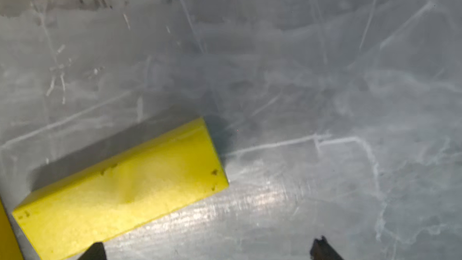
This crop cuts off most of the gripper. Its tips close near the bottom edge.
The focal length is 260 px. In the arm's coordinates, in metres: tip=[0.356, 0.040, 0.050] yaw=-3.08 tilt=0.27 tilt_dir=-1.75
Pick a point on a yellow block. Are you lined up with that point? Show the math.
Yellow block: at (168, 173)
Where the gripper would land: (206, 198)
Offset right in the picture ≈ -0.018 m
Offset up in the picture ≈ 0.020 m
Picture right, in the arm's axes = (cos(yaw), sin(yaw)) = (cos(-3.08), sin(-3.08)) = (-0.998, -0.062)
Picture up, in the arm's axes = (-sin(yaw), cos(yaw)) = (0.062, -0.998)
Move = offset right × picture right + offset up × picture up = -0.018 × (-0.998, -0.062) + 0.020 × (0.062, -0.998) = (0.019, -0.019) m
Goal = tip + move = (0.356, 0.040) + (0.019, -0.019) = (0.375, 0.021) m
Length of the move = √(0.019² + (-0.019)²) = 0.027 m
Lined up (within 0.02 m)? 0.027 ≥ 0.02, so no
